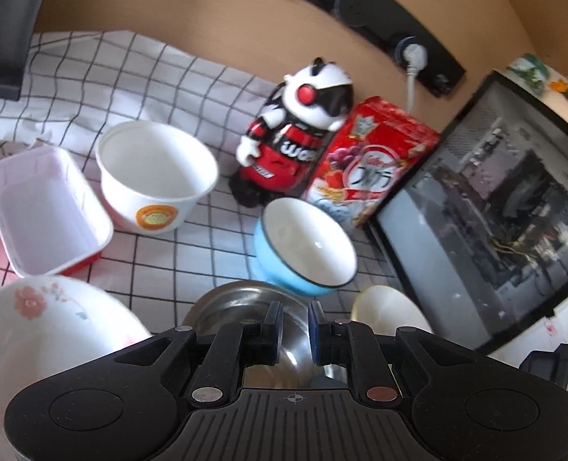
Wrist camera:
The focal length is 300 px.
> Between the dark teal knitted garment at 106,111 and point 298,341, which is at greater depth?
I don't see the dark teal knitted garment anywhere in the frame.
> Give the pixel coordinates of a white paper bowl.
154,174
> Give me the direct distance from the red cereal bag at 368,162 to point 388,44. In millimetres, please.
203 mm
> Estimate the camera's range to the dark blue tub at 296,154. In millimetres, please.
I can't find the dark blue tub in this picture.
